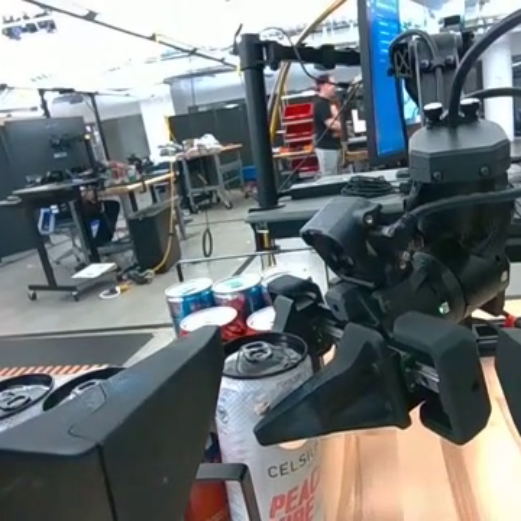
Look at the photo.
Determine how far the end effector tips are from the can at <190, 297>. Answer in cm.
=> Distance is 41.5 cm.
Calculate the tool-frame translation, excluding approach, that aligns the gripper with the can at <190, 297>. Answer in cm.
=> It's 14.7 cm to the left and 14.7 cm down.
